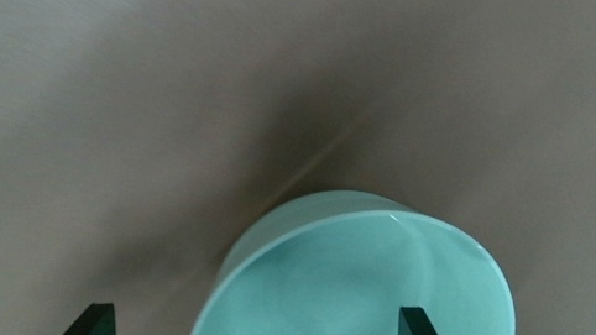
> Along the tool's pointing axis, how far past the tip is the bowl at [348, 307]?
1.9 in
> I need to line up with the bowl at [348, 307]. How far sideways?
1.4 in right
